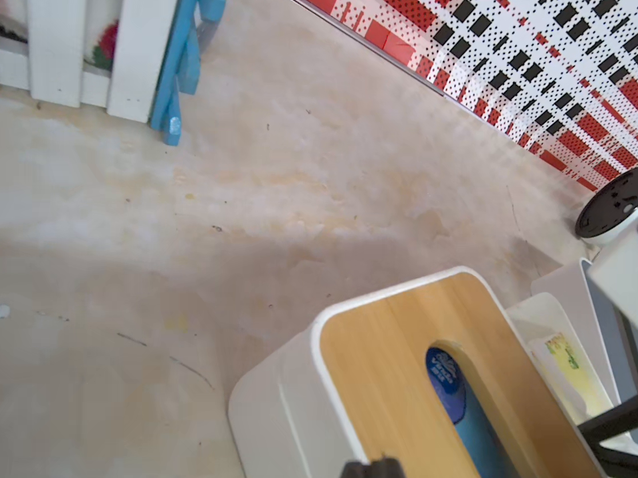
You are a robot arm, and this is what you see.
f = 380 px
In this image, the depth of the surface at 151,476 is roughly 6.5 inches.
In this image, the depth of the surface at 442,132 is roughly 17.4 inches.
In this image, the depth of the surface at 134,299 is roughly 7.7 inches.
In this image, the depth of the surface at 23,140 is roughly 8.2 inches.
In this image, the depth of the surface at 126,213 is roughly 8.4 inches.
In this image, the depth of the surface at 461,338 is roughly 6.2 inches.
